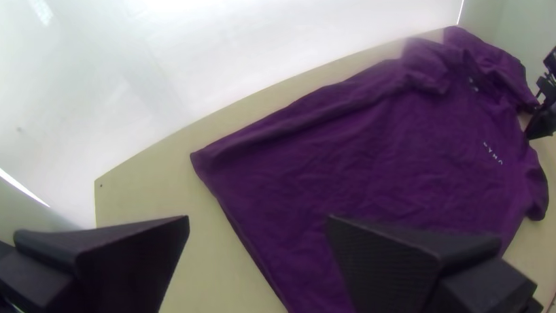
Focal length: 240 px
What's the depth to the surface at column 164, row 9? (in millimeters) About 352 mm.
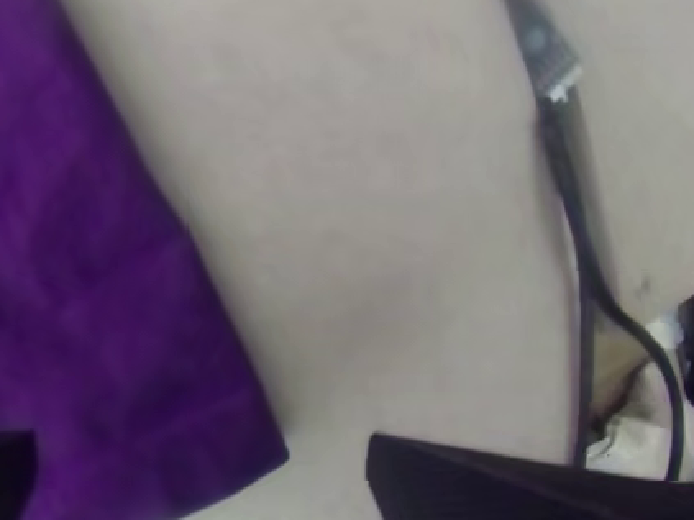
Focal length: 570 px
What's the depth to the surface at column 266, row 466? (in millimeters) About 135 mm.
